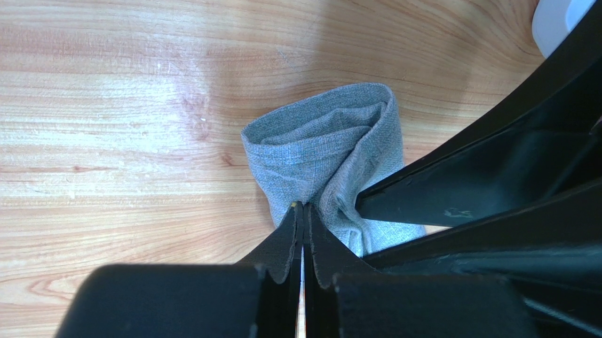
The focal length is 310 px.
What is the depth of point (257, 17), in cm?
14.3
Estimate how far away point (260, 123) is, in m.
0.150
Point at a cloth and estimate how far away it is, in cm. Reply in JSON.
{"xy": [322, 143], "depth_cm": 14.4}
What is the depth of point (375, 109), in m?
0.153
